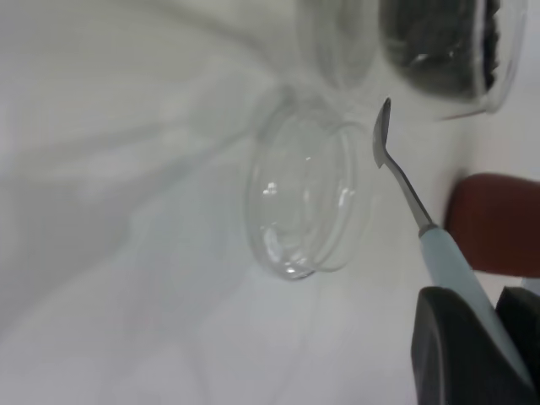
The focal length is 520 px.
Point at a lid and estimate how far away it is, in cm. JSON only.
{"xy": [308, 198], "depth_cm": 27.5}
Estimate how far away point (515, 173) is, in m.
0.71
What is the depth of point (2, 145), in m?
0.14
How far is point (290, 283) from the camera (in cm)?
27.7
